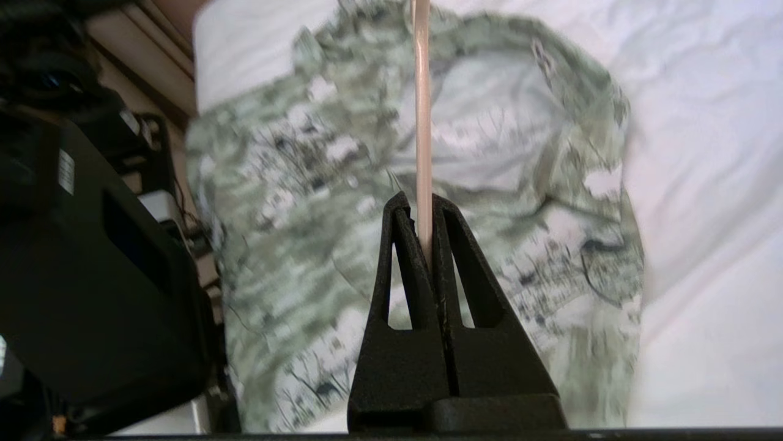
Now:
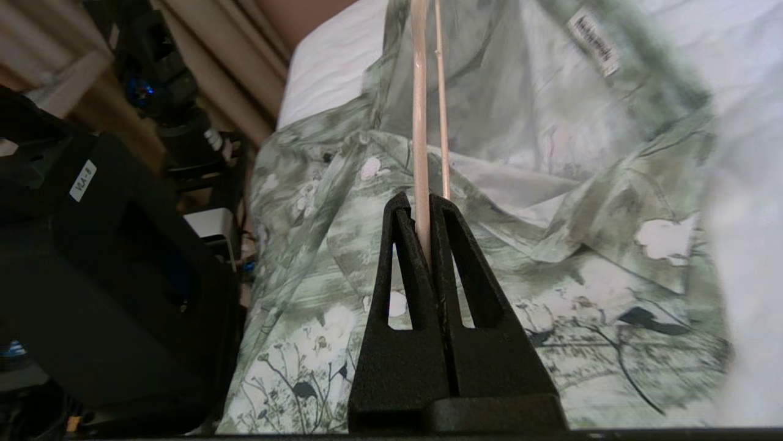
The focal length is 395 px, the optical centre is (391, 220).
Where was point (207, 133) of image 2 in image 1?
[124, 117]
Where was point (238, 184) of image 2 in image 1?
[169, 167]
